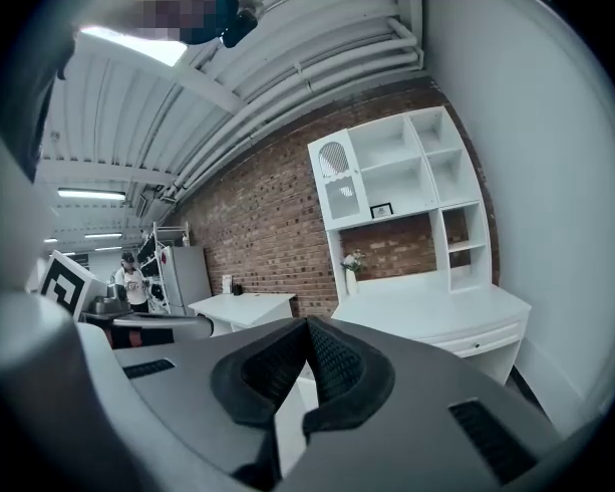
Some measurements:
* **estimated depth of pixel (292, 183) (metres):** 1.4
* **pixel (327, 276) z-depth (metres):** 1.3
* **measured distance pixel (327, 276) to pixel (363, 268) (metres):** 0.3
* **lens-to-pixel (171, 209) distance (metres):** 2.5
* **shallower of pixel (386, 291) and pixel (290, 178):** pixel (386, 291)
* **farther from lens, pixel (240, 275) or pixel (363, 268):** pixel (240, 275)
